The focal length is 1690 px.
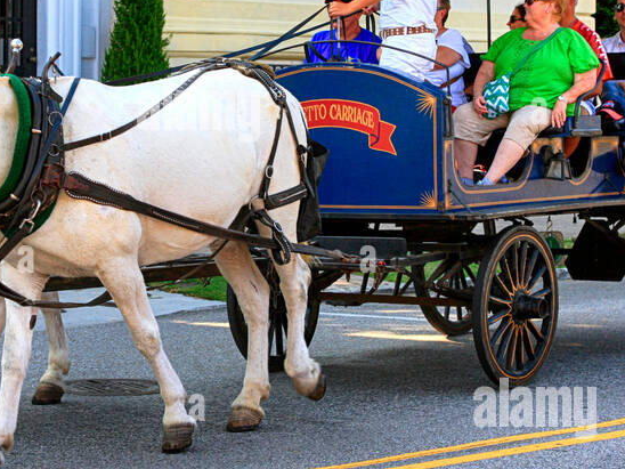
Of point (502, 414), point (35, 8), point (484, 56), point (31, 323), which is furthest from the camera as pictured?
point (35, 8)

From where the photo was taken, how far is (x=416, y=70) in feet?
32.1

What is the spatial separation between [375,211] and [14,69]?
2.51m

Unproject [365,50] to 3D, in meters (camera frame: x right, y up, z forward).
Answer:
(0.31, 1.08, 9.90)

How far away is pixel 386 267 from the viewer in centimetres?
907

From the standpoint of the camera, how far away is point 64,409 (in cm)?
899

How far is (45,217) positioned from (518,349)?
323cm

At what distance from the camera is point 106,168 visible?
7543 millimetres

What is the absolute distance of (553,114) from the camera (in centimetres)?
981

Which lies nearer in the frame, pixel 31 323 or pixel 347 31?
pixel 31 323

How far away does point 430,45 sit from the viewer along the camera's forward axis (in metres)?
9.74

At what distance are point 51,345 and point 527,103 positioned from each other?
10.1 ft

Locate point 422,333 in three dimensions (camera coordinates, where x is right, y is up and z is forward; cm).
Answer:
(76, -69, 1184)

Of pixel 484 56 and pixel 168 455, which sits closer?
pixel 168 455

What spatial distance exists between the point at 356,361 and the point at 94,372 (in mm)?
1640

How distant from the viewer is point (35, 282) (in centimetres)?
749

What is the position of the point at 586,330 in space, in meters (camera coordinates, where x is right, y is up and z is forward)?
(1.90, -0.66, 11.94)

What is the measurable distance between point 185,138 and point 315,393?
157 centimetres

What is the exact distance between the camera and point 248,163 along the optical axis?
837 centimetres

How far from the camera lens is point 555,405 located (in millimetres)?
9082

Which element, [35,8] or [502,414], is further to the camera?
[35,8]

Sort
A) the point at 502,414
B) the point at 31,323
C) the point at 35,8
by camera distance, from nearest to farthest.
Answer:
the point at 31,323
the point at 502,414
the point at 35,8

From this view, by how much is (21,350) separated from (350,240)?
235cm
